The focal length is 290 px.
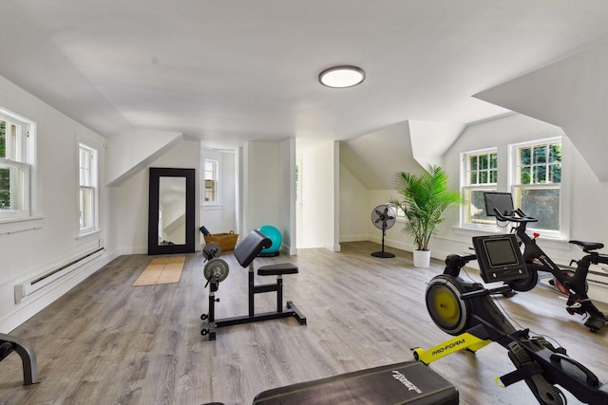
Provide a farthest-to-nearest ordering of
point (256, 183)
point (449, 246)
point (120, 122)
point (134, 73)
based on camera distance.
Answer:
point (256, 183), point (449, 246), point (120, 122), point (134, 73)

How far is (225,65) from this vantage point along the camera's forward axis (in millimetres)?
2744

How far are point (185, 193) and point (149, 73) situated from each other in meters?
3.70

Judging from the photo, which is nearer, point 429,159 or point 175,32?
point 175,32

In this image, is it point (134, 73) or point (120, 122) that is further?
point (120, 122)

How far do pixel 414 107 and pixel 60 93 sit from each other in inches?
167

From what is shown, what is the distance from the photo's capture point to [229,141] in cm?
661

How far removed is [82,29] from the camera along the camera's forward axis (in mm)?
2119

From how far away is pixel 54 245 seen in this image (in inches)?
137

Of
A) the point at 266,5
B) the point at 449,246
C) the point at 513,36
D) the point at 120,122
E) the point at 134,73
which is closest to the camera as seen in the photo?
the point at 266,5

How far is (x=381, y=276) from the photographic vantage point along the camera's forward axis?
4590 mm

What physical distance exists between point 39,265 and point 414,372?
3.83m

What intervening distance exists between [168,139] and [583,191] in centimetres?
638

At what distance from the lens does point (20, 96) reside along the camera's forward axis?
2805mm

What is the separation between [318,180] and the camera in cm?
732

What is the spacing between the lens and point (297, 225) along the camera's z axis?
8.24 m

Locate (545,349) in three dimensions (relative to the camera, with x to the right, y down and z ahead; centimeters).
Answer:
(135, 82, 163)

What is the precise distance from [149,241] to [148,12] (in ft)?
16.5

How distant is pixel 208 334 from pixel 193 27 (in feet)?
8.11

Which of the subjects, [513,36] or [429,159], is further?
[429,159]

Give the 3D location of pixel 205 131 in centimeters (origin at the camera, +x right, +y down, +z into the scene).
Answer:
(-188, -136, 557)

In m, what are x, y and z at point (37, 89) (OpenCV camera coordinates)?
(-2.65, -1.12, 2.89)

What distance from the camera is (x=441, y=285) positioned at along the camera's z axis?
2.18m
